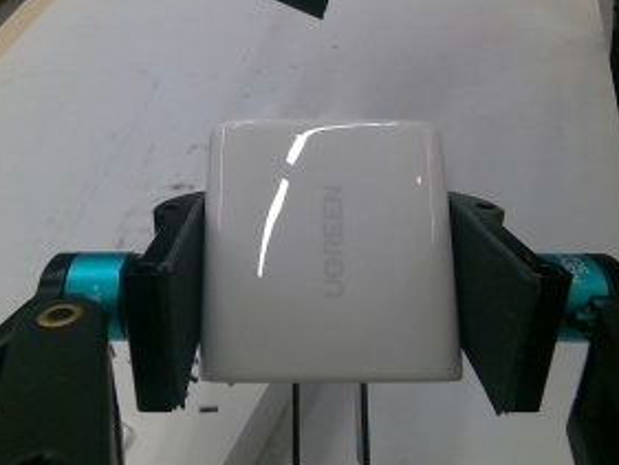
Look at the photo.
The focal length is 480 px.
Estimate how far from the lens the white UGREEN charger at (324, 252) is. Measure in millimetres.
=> 81mm.
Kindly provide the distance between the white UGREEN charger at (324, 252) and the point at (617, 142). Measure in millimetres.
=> 237mm.
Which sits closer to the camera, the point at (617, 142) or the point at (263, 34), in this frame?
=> The point at (617, 142).
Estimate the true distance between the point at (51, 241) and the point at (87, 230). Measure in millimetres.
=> 24mm.
